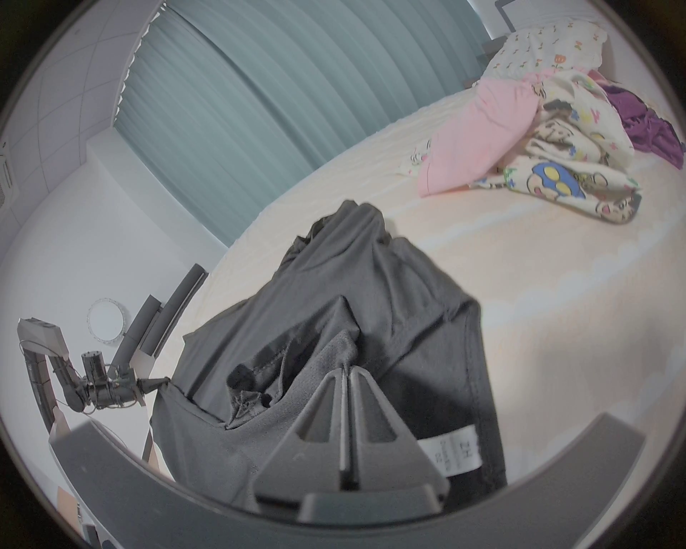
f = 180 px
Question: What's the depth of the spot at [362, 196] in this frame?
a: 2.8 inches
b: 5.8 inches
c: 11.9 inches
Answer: c

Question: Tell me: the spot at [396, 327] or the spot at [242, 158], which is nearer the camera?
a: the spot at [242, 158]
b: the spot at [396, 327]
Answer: b

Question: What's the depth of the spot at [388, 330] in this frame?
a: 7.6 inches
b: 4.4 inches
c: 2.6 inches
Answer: b

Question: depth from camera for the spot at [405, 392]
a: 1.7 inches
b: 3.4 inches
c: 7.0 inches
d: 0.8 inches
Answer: b

